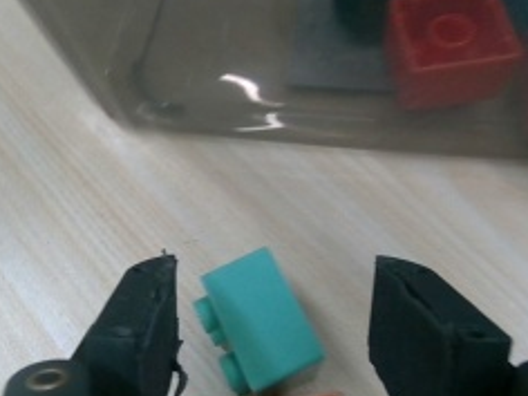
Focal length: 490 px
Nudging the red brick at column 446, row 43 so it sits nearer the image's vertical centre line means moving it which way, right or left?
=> left
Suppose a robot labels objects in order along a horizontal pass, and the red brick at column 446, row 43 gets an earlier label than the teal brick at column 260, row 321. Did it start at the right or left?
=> right
